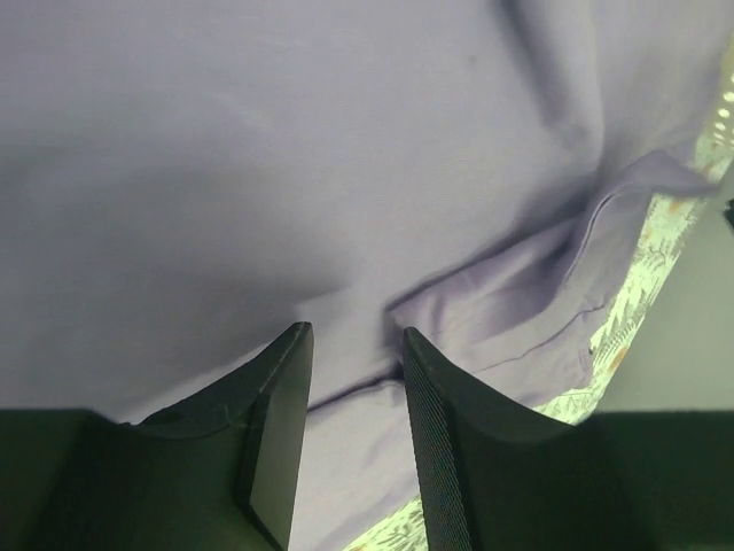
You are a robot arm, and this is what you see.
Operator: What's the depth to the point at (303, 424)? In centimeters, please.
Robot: Approx. 13.1 centimeters.
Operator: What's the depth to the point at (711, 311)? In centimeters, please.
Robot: Approx. 51.9 centimeters.
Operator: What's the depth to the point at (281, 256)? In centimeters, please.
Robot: Approx. 13.8 centimeters.
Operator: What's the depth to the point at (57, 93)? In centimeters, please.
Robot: Approx. 8.5 centimeters.
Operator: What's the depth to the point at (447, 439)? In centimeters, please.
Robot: Approx. 7.2 centimeters.
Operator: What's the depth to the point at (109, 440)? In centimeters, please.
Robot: Approx. 3.7 centimeters.
